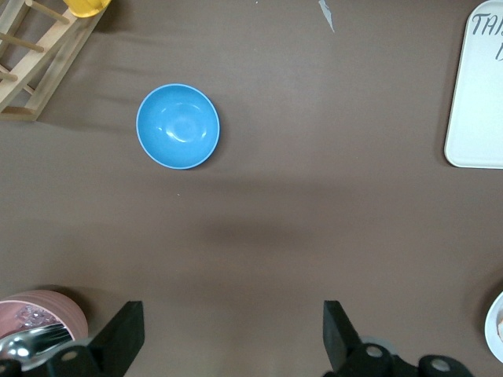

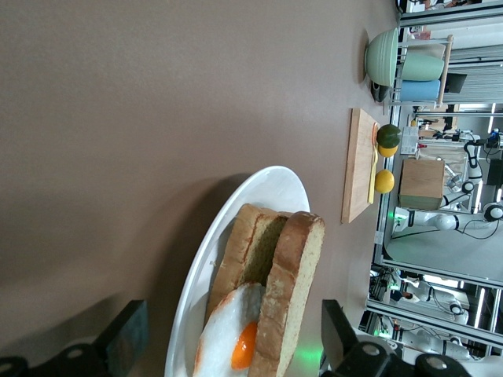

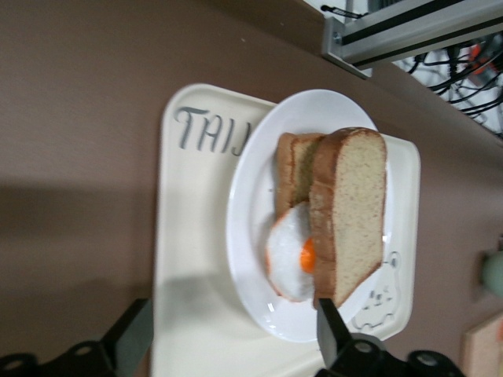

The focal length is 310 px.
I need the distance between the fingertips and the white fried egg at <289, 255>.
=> 9 cm.
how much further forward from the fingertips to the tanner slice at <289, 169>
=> 9 cm.
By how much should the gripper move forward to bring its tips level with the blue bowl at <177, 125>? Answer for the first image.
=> 38 cm.
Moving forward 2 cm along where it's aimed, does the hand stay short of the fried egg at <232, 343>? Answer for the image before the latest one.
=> Yes.
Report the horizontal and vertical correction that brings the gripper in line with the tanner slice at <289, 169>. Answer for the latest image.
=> Right 4 cm, up 7 cm.
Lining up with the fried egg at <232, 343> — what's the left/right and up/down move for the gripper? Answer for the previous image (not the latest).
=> Left 0 cm, down 5 cm.
